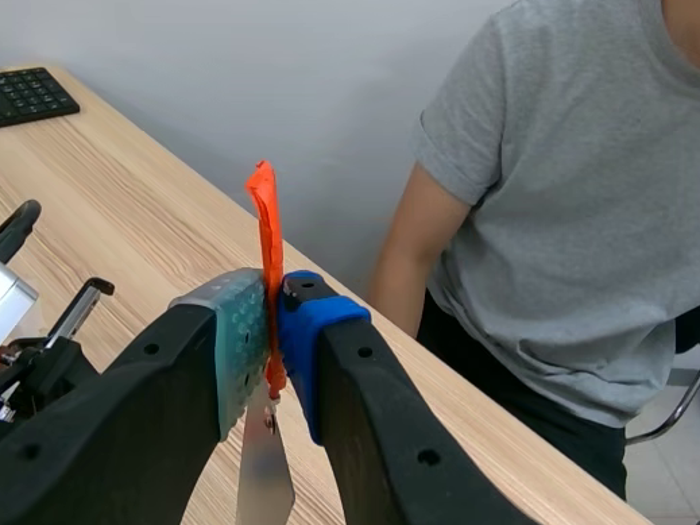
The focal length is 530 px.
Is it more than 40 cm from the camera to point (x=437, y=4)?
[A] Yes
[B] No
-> [A]
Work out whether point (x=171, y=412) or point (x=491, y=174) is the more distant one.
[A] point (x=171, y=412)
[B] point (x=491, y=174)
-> [B]
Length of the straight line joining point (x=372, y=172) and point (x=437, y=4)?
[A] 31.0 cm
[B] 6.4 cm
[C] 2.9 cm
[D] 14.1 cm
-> [A]
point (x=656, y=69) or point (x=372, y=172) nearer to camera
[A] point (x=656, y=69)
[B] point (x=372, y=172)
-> [A]
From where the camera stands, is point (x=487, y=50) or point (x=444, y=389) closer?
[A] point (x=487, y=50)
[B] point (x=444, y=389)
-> [B]
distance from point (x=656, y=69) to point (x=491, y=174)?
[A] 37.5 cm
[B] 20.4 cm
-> [B]
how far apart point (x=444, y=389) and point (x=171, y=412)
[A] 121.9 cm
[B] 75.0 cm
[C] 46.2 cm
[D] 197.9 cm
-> [C]
